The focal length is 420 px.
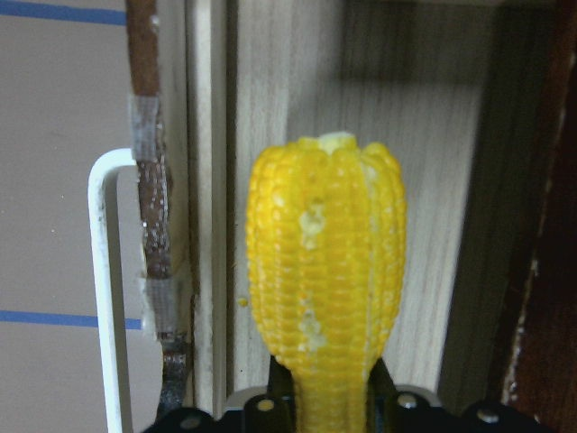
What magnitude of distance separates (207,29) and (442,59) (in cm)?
10.9

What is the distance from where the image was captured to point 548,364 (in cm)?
14.0

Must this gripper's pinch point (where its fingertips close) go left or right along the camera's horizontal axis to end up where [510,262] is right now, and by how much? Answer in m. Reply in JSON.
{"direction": "right", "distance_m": 0.061}

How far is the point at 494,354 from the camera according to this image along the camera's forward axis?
149 mm

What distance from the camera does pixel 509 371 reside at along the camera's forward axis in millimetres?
140

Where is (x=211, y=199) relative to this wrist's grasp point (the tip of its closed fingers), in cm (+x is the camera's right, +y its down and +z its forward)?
(-4.4, -6.5, 0.8)

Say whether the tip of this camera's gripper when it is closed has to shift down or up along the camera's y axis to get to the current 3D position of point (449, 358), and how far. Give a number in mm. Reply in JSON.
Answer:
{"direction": "down", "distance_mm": 22}

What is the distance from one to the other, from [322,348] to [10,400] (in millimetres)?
379

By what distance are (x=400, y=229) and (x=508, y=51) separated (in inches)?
4.90

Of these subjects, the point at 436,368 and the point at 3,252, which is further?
the point at 3,252

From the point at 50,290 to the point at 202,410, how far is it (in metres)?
0.293

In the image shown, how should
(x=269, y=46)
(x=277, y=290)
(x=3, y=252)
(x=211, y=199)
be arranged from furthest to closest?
(x=3, y=252), (x=269, y=46), (x=211, y=199), (x=277, y=290)

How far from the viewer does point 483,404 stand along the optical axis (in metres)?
0.109

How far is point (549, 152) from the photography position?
0.404 ft

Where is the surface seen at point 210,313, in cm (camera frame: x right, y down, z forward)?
(-3.5, 4.2, 18.2)

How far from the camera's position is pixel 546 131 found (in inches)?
4.92

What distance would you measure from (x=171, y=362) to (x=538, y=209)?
14.6 centimetres

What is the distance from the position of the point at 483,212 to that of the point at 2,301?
0.371 m

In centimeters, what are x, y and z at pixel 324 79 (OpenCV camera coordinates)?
(1.6, -6.5, 19.6)

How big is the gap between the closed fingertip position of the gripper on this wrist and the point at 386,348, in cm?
8.9

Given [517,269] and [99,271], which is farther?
[99,271]

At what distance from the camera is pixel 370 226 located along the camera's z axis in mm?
118

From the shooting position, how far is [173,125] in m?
0.142

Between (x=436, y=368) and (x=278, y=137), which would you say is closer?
(x=278, y=137)

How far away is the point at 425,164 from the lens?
0.208 m

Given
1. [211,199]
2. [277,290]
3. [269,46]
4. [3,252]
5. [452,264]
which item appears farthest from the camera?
[3,252]

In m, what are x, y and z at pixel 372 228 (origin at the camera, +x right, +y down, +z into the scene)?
(0.023, 0.003, 0.118)
